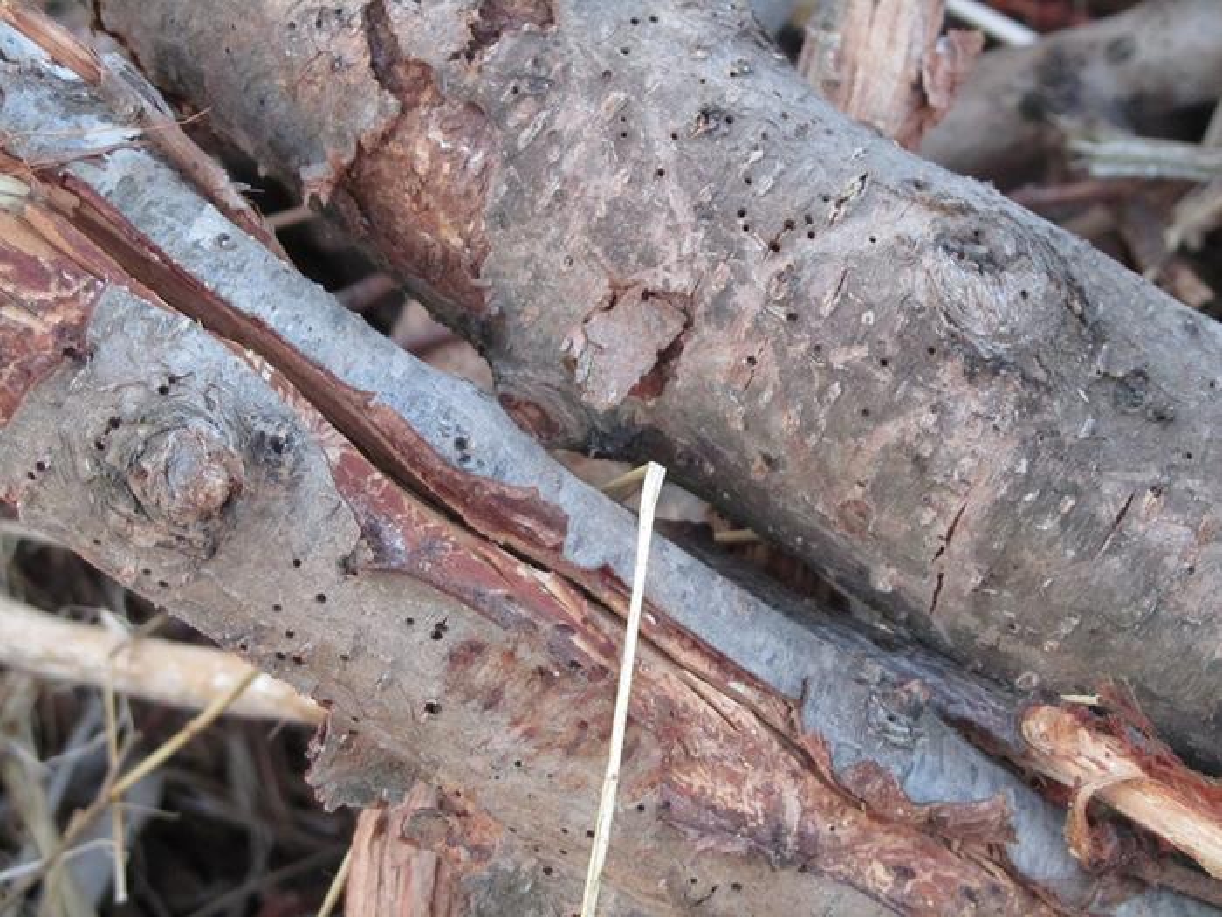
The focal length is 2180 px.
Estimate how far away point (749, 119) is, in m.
0.39
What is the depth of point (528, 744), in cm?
37.2
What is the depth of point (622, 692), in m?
0.37
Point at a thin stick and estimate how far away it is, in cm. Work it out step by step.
Position in the image: (116, 806)
Edge pixels: (109, 673), (123, 903)
Size in the image = sqrt((123 - 109)^2 + (903 - 673)^2) = 230 px
True size ≈ 5.0 cm
Distance = focal length * true size / size in the image = 2180 * 5.0 / 230 = 47.4 cm
